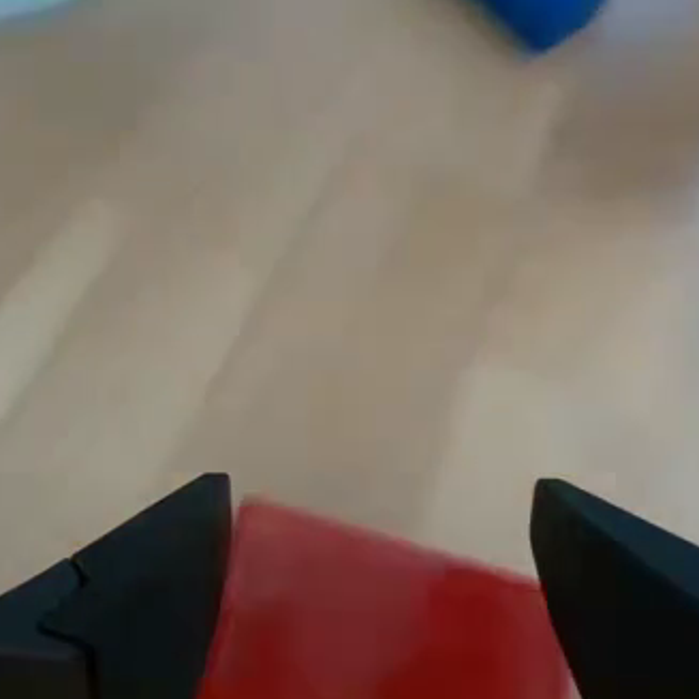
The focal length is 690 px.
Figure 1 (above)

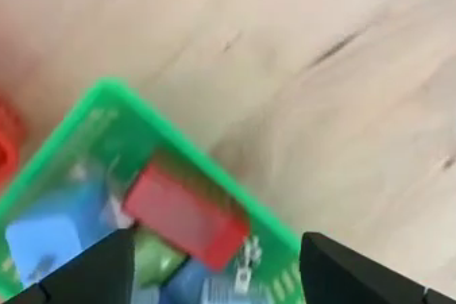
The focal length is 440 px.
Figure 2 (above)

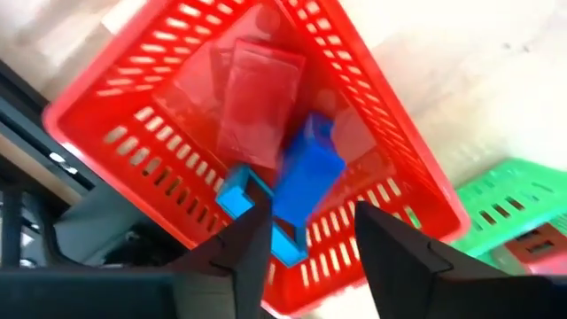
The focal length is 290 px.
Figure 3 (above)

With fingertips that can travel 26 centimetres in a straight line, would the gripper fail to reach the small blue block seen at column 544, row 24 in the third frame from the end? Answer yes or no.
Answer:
No.
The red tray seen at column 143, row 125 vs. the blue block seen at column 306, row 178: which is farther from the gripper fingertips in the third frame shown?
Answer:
The red tray.
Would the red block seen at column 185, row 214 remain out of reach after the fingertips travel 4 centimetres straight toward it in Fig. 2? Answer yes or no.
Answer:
Yes.
